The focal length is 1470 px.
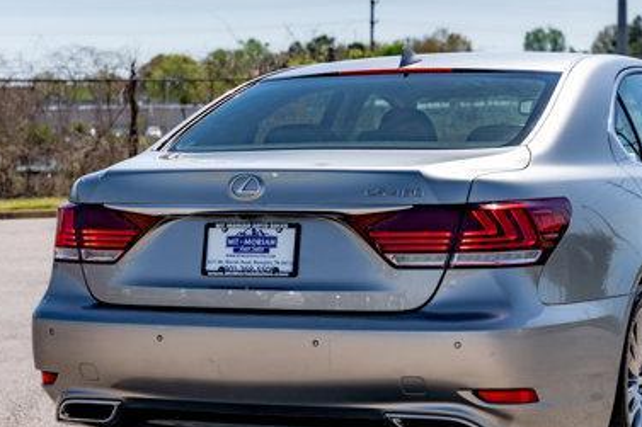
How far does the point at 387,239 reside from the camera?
472cm

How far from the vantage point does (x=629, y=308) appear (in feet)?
17.3

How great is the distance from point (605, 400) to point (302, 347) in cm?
114

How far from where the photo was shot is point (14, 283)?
13.1 m

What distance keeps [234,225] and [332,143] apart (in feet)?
2.35

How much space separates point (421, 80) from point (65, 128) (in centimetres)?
2240

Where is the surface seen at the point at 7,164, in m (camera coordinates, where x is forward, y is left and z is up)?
(27.37, 5.74, 0.90)

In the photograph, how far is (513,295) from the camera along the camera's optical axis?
4687 mm

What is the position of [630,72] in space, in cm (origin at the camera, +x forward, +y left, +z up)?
(639, -135, 62)

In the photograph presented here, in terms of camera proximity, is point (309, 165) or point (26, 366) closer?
point (309, 165)

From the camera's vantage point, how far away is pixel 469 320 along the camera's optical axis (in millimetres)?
4626

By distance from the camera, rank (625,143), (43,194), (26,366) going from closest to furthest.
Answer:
1. (625,143)
2. (26,366)
3. (43,194)

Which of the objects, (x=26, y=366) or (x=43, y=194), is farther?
(x=43, y=194)

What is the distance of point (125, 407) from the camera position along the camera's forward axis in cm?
510

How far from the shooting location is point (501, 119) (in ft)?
18.1

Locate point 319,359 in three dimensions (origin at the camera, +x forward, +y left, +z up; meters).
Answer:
(4.74, 0.01, -0.47)

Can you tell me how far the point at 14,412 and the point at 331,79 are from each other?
2445 mm

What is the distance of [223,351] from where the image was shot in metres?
4.85

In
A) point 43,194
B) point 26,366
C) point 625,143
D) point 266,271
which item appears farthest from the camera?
point 43,194

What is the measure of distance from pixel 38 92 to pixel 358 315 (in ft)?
78.8

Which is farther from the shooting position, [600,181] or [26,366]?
[26,366]

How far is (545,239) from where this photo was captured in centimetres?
481

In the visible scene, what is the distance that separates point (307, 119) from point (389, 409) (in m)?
1.57
